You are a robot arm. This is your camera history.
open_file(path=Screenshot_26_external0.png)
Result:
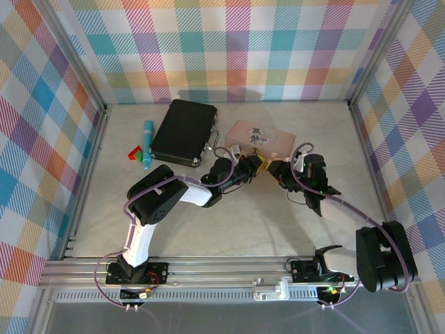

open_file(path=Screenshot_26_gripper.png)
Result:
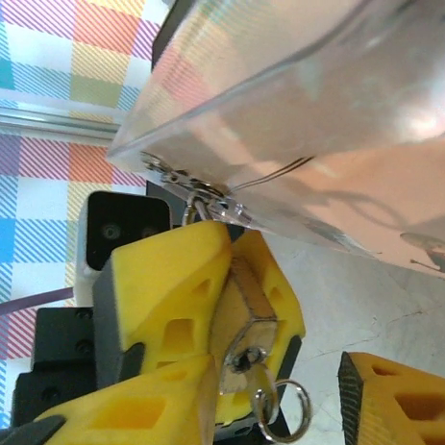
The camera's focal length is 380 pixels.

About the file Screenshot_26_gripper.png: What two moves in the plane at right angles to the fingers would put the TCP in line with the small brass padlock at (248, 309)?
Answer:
8 millimetres left / 13 millimetres up
